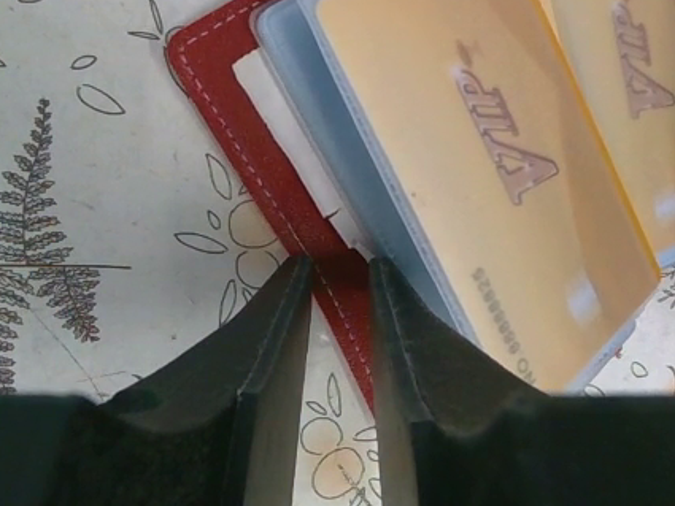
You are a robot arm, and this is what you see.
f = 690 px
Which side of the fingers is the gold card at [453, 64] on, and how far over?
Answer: 2 centimetres right.
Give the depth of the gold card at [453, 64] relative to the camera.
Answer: Approximately 13 centimetres.
